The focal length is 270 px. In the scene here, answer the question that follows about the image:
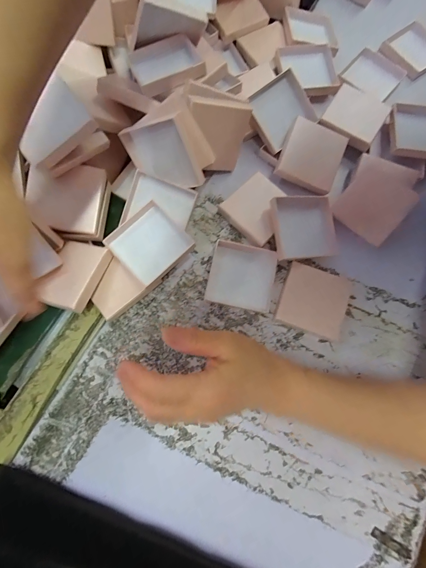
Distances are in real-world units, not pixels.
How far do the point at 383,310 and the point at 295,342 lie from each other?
117 millimetres

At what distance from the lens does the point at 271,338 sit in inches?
12.41

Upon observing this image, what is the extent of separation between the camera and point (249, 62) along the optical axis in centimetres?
43.1

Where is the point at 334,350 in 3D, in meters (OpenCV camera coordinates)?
(0.140, 0.077, 0.313)

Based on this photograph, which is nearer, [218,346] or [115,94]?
[218,346]

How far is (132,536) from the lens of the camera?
9.52 inches

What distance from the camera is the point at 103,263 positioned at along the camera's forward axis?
0.298 m

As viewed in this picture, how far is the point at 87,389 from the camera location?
0.292m

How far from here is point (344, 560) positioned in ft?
0.877

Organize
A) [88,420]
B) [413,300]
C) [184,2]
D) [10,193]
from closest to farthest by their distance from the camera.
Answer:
[10,193]
[88,420]
[413,300]
[184,2]

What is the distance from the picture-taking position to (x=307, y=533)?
28.5 centimetres

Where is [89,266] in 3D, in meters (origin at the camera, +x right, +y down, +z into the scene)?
(-0.134, -0.019, 0.293)

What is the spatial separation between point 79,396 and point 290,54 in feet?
1.746

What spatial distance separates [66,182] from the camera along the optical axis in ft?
0.968

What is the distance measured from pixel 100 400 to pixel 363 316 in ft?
1.033

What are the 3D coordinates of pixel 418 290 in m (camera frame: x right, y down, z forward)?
(0.254, 0.008, 0.335)

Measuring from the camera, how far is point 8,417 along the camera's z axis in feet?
0.927

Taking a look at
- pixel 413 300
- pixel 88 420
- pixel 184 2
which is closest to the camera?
pixel 88 420

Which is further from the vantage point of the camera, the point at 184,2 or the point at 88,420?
the point at 184,2

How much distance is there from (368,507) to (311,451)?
7.5cm

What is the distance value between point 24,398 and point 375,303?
1.355 ft

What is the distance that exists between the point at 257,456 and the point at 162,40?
49.2cm
